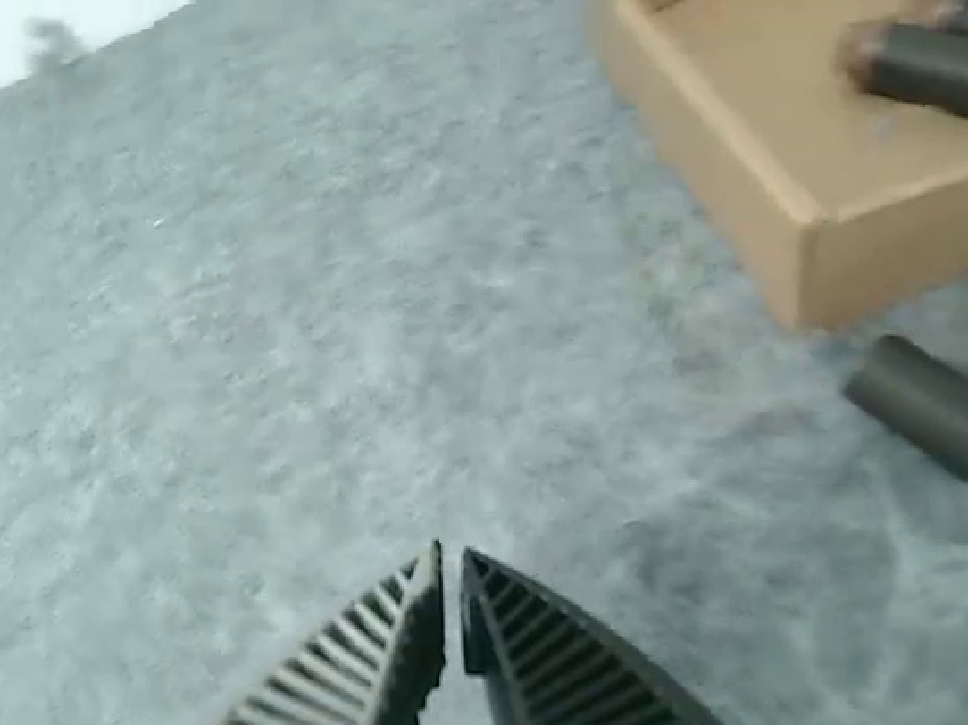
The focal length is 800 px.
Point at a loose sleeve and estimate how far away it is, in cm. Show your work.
Pixel: (936, 404)
Endpoints: (913, 445), (967, 371)
Size in the image = √((967 - 913)² + (445 - 371)²) = 92 px
Actual size ≈ 1.9 cm
Distance from the camera = focal length × actual size / size in the image = 800 × 1.9 / 92 = 16.5 cm
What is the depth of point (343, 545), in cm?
19.4
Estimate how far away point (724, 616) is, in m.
0.16
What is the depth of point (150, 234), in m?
0.26
